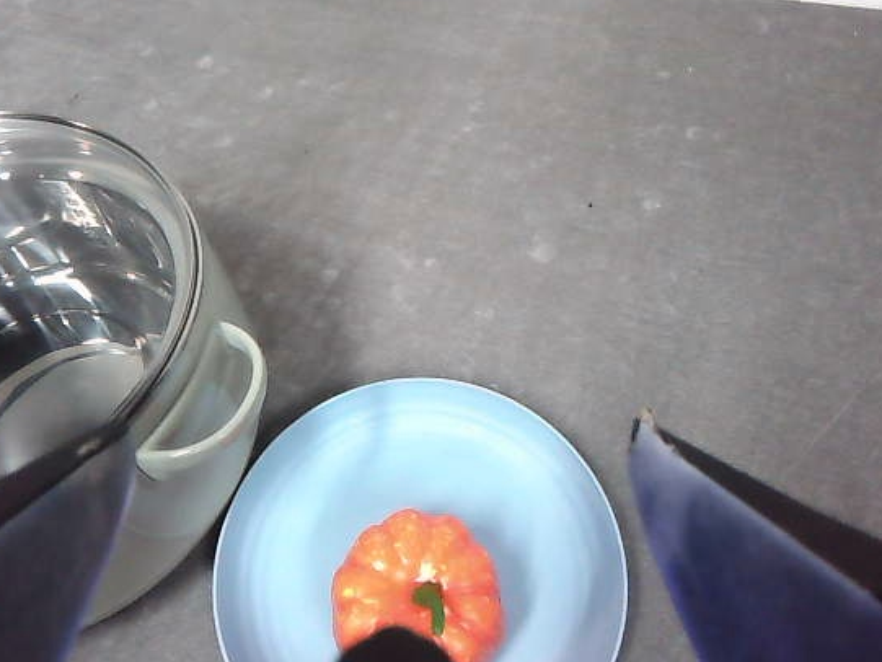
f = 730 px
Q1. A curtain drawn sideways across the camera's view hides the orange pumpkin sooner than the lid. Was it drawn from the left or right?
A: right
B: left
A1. A

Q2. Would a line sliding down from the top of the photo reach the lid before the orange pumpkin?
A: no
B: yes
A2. B

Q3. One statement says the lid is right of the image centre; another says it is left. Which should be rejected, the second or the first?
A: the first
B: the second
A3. A

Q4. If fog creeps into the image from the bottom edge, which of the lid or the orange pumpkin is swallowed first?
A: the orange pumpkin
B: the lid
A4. A

